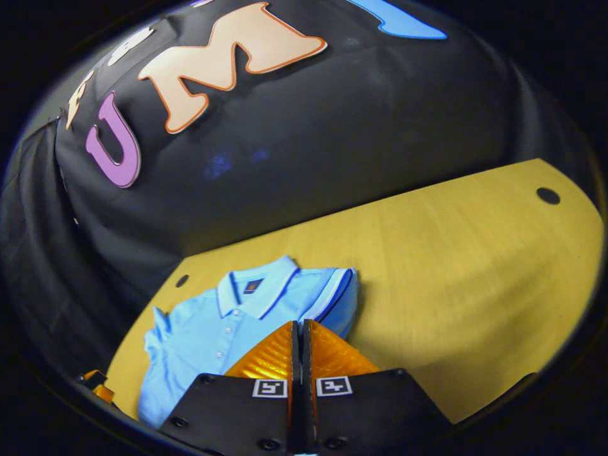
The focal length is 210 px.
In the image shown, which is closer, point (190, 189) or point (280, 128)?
point (280, 128)

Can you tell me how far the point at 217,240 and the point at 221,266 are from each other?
0.345ft

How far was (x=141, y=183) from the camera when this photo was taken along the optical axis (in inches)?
15.35

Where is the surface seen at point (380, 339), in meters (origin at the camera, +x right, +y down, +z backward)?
(0.078, 0.125, -0.164)

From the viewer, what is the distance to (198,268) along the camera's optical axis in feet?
1.57

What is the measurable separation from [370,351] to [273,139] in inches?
15.05

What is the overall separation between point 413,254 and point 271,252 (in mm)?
267

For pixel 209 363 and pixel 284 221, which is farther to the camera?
pixel 284 221

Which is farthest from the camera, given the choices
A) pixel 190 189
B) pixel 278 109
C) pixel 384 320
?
pixel 190 189

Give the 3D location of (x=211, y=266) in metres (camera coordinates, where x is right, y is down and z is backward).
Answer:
(-0.228, 0.108, -0.454)

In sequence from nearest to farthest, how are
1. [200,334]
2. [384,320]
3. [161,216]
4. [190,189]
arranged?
[384,320] < [200,334] < [190,189] < [161,216]

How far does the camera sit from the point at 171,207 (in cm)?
43.9

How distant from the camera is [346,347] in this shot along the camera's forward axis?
9.7cm

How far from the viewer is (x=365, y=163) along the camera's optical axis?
344 mm

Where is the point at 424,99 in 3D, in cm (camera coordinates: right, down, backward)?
(21.5, -26.3, -24.0)

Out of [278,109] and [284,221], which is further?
[284,221]

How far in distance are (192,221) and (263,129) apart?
318mm

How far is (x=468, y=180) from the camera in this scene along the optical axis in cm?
30.6

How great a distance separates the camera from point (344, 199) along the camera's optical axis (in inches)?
15.75

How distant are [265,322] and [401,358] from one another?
17.8 centimetres

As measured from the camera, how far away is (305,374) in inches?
2.83

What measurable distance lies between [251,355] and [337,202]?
1.178 feet

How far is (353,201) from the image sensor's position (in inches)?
15.77
